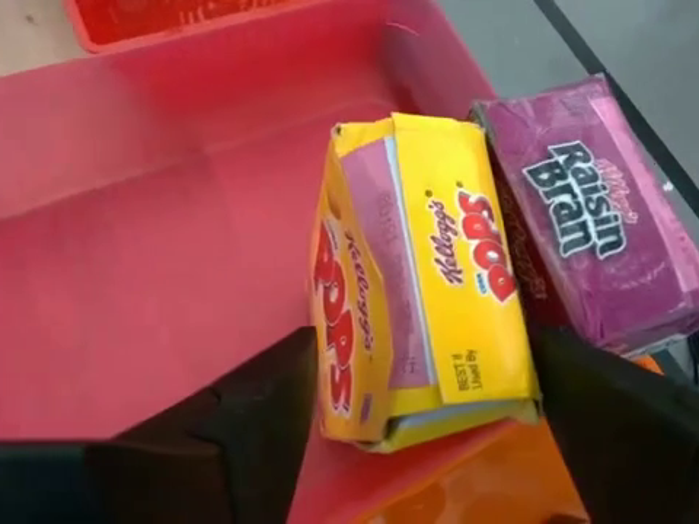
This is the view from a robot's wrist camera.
### The point at <278, 191> — depth? Use m.
about 0.245m

### Checking: how far is the point at <427, 255> from my camera right now? Use m.
about 0.097m

### Which object has the greater depth, the point at <322, 463> or the point at <407, 92>?
the point at <407, 92>

### For this image, is the point at <332, 323> less than 0.32m away from the camera? Answer yes or no.
yes

### How much distance separates the camera from the point at <92, 376>? Use m.
about 0.207m

### I need the actual distance from the point at <322, 463> to the point at <176, 195>, not the on-screen one. Use m.
about 0.146m

